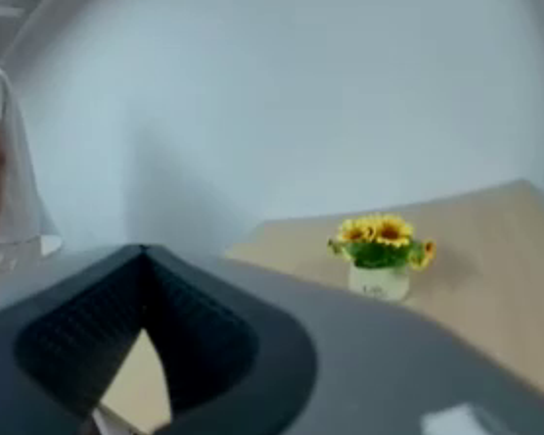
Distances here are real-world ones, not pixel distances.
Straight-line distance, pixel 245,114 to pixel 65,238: 208.0 cm.
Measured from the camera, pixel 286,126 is 119.3 cm away.
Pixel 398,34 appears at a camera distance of 92.6 cm.
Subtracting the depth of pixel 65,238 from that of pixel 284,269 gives -135.4 cm.
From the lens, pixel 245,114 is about 123.4 cm away.
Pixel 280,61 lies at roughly 109.7 cm from the camera.
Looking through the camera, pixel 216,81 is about 122.2 cm away.
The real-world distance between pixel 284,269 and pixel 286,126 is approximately 57.1 cm.
